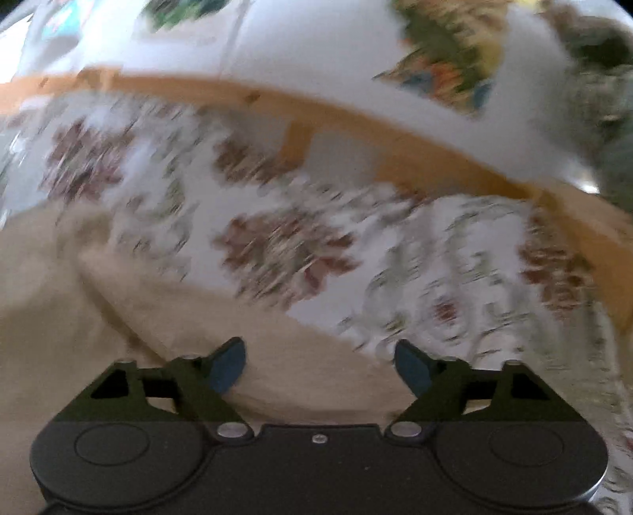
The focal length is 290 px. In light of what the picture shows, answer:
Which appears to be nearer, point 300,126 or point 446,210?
point 446,210

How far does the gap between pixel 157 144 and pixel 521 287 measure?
565 millimetres

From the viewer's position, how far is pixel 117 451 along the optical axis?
0.136ft

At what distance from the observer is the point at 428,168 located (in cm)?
50.4

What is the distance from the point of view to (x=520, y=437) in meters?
0.05

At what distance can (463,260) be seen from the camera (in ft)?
1.16

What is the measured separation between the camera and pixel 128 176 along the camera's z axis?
33.7 centimetres

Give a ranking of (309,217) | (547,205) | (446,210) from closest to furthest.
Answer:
(309,217)
(446,210)
(547,205)

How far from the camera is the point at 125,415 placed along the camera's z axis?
0.05 metres

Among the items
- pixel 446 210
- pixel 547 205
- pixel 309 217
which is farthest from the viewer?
pixel 547 205

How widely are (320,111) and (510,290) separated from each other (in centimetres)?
42.7

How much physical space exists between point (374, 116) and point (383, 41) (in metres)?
0.18

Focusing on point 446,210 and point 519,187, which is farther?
point 519,187

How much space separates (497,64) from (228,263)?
2.171 ft

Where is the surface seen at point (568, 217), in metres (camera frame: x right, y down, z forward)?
(0.498, -0.112, 0.432)

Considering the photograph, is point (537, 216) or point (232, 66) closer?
point (537, 216)

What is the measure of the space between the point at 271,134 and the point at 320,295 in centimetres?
37.0

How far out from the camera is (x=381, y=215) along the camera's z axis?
405mm

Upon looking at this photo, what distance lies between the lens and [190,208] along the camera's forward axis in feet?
1.15

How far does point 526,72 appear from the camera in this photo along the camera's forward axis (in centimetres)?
42.1

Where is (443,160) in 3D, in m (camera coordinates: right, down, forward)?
(0.231, -0.212, 0.493)

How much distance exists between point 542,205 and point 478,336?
1.333 feet

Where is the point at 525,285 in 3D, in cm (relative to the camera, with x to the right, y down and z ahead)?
(26.0, 1.5, 31.0)
